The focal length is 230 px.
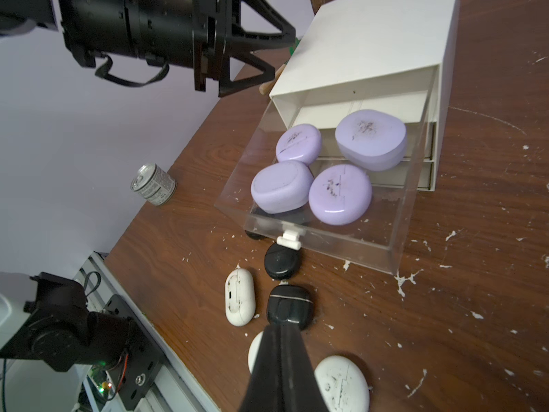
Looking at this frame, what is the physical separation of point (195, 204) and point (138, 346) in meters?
0.257

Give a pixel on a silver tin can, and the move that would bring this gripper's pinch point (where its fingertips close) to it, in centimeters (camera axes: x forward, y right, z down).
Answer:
(152, 184), offset (42.9, -27.9, -9.6)

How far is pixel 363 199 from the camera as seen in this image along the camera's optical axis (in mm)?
178

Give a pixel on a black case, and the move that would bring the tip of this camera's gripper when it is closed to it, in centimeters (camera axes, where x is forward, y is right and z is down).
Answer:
(289, 308), offset (16.3, 1.7, 5.6)

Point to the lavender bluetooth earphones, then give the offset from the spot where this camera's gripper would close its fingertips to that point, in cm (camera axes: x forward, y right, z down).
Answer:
(282, 185), offset (11.5, 0.8, -6.8)

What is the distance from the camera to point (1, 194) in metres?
0.456

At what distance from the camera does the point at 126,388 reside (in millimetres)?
324

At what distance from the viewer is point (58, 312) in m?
0.282

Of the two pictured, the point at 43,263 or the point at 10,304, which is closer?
the point at 10,304

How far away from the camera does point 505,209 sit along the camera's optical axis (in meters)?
0.230

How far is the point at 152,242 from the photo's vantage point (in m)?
0.502

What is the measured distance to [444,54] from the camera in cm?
17.5

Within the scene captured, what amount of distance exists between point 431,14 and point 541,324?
254 mm

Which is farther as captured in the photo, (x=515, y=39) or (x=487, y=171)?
(x=515, y=39)

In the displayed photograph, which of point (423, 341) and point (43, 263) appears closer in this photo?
point (423, 341)

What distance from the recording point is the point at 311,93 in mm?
246

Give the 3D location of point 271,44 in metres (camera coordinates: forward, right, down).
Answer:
(0.246, -0.003, -0.161)

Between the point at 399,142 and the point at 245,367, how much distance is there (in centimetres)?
27.3

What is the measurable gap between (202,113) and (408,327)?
2.295 feet

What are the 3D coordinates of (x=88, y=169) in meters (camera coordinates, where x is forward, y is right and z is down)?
(0.540, -0.442, -0.081)
